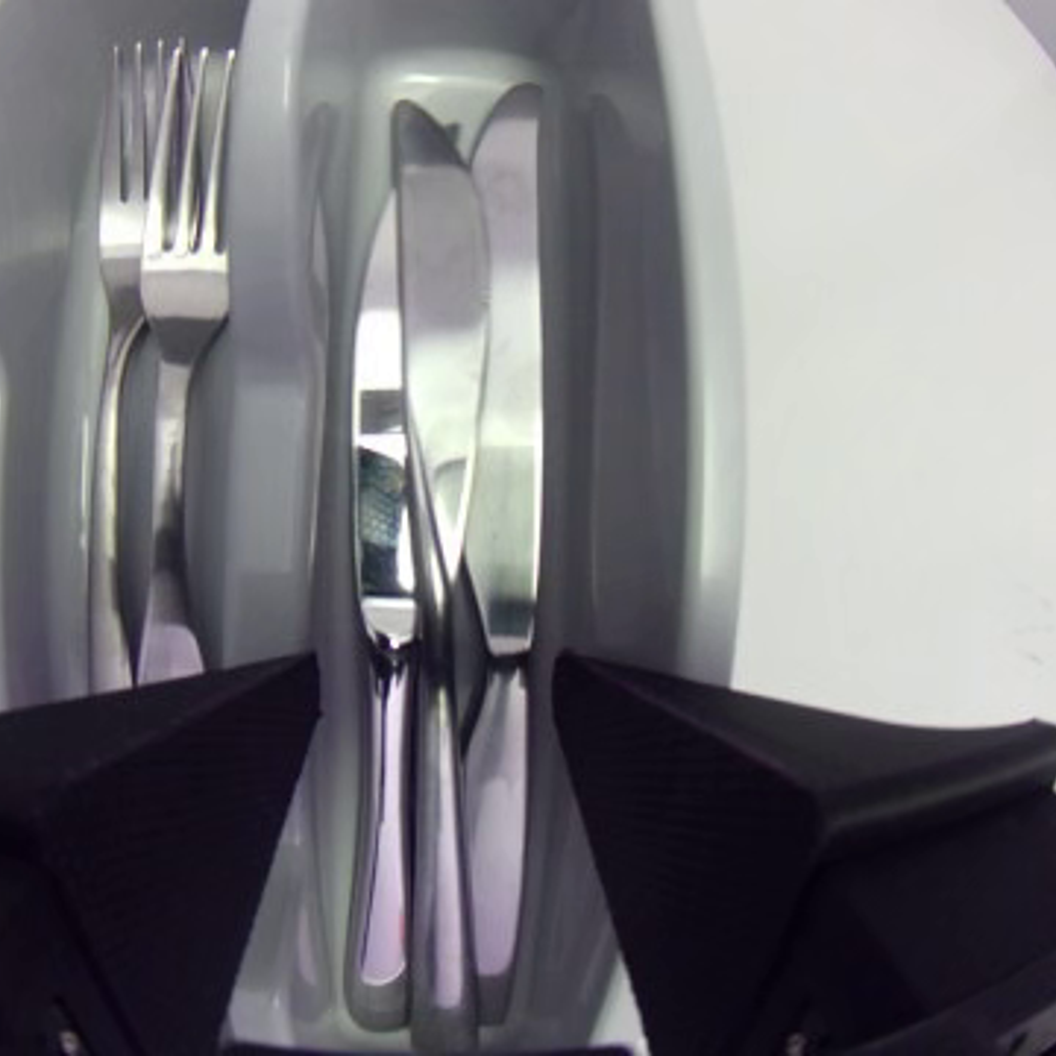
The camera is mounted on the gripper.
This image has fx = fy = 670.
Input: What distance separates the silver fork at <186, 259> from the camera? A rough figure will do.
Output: 12 cm.
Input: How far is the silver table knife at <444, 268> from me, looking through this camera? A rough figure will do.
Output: 13 cm.
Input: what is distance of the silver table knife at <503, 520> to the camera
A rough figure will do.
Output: 13 cm.
